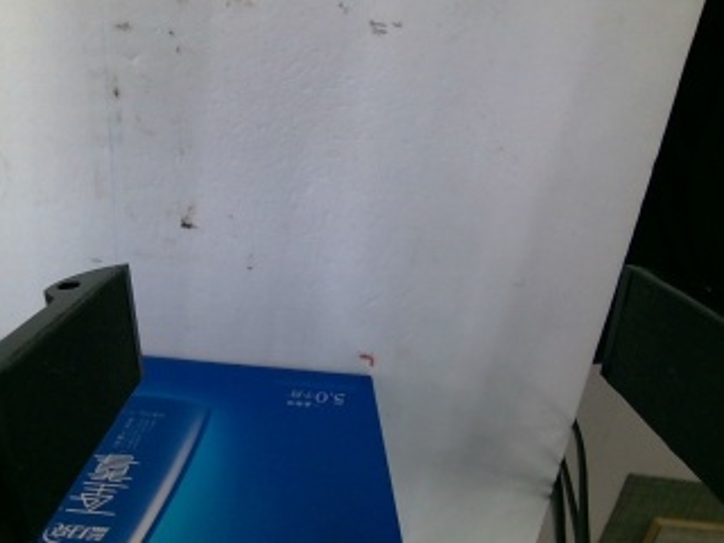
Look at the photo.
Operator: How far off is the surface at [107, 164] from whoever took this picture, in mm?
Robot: 254 mm
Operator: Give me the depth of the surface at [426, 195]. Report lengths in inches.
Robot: 11.0 in
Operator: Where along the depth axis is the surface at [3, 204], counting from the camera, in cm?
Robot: 25.5 cm
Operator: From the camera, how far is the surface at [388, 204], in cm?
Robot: 27.9 cm
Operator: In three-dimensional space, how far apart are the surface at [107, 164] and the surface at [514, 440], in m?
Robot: 0.311 m
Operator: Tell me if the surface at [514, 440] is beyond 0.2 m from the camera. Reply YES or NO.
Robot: YES
